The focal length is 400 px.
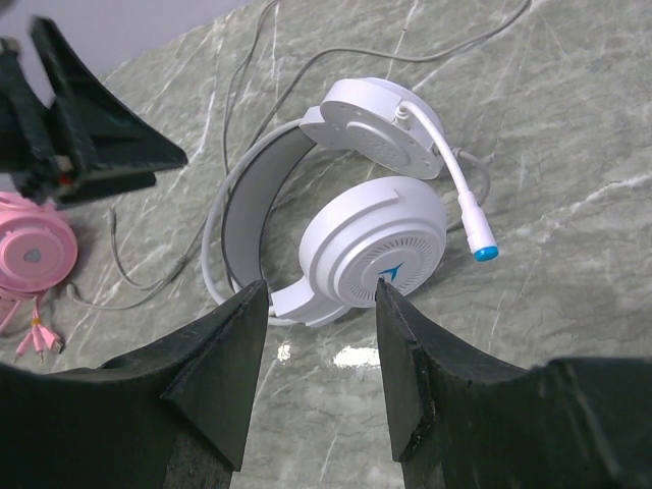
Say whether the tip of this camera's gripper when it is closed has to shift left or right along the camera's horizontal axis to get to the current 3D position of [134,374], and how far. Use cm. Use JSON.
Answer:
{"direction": "left", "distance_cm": 2.7}

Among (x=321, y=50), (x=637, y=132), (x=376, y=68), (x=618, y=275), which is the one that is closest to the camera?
(x=618, y=275)

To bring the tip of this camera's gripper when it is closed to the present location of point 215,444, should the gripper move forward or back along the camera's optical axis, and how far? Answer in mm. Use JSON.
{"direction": "back", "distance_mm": 61}

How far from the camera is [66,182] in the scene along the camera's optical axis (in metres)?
0.264

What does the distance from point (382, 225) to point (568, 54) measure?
22.5 cm

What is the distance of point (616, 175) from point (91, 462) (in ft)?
1.002

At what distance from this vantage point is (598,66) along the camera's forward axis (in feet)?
0.957

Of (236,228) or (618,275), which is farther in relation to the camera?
(236,228)

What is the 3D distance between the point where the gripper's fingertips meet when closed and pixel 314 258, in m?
0.083

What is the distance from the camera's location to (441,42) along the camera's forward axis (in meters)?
0.375

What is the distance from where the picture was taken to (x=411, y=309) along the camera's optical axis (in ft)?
0.379

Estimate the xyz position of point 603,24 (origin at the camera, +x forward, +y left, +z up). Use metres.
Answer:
(0.303, -0.207, 0.166)

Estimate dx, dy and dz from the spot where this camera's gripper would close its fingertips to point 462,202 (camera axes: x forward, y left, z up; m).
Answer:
(0.020, -0.060, 0.035)

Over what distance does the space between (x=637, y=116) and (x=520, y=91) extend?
3.26 inches

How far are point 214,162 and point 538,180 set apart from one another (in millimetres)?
347

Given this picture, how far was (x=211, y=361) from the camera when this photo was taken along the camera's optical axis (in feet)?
0.279

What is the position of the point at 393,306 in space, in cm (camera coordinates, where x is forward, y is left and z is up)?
(11.7, -1.8, -1.9)

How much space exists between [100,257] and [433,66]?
1.488 feet

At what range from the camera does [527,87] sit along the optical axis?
1.028 feet

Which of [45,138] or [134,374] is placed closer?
[134,374]

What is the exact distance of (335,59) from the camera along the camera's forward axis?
440 millimetres

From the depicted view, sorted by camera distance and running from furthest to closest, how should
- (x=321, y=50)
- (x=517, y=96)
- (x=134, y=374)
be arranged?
1. (x=321, y=50)
2. (x=517, y=96)
3. (x=134, y=374)

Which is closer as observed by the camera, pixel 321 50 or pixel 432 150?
pixel 432 150

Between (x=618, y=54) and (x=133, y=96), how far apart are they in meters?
0.657

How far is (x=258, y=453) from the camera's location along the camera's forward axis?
0.298m

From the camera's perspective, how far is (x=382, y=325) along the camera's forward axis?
0.420 ft

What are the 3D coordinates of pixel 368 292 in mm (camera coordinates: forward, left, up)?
(253, -22, -32)
